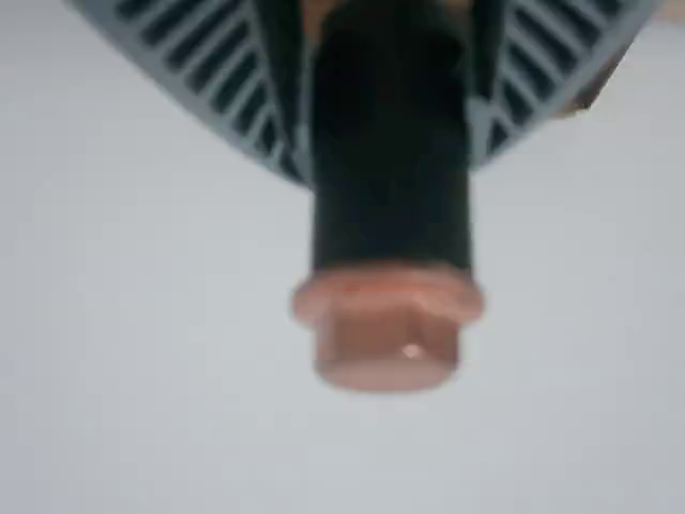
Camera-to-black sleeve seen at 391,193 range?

10.1 centimetres

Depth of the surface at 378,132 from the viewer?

10.7 centimetres

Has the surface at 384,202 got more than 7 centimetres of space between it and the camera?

yes

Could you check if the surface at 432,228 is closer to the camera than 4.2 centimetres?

no

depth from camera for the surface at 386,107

10.8 centimetres

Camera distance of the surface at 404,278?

9.4 centimetres

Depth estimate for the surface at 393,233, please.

9.8 centimetres

